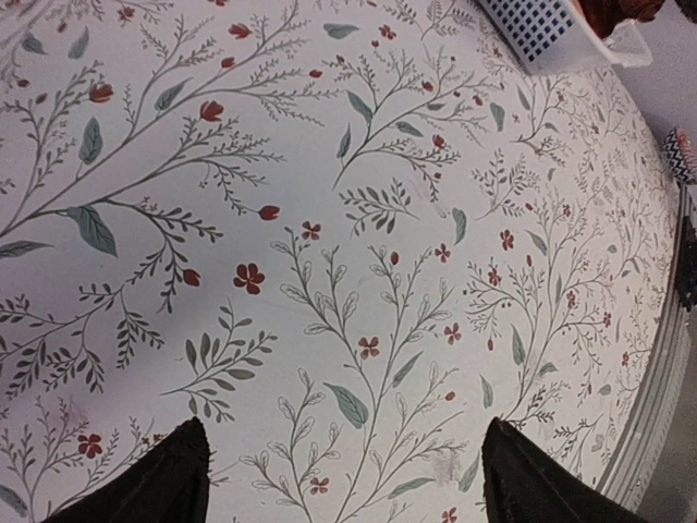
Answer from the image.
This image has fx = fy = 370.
[request] What's the range from the camera to point (590,63)?
[reply] 293 millimeters
[request] Where along the depth axis is point (72,272), counting from the camera?
[reply] 158 millimeters
[request] I'm trying to tell which is farther from the camera, point (419,121) or point (29,240).
[reply] point (419,121)
[request] Looking at this photo, what's the depth of point (327,246)?
[reply] 216 millimeters
